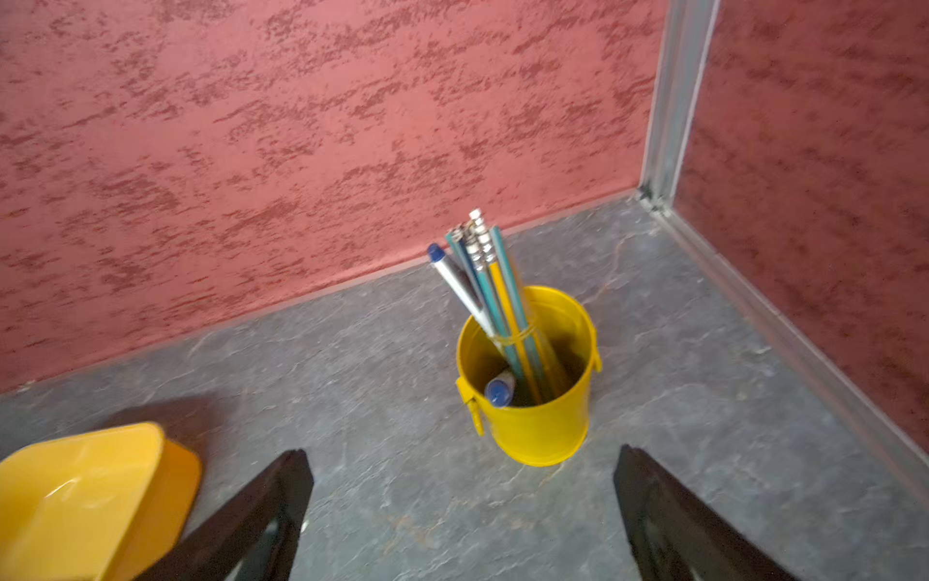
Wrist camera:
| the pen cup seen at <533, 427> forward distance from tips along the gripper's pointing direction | 9.3 centimetres |
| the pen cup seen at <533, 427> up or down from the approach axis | Down |
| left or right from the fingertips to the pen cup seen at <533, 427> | Right |
